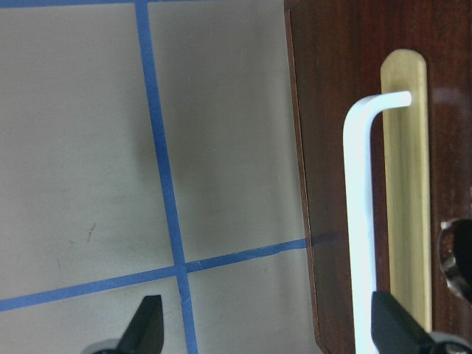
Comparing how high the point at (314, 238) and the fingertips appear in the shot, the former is higher.
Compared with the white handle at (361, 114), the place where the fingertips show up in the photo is lower.
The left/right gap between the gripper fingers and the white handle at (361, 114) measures 4.6cm to the right.
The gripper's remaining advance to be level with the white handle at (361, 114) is 1.3cm.
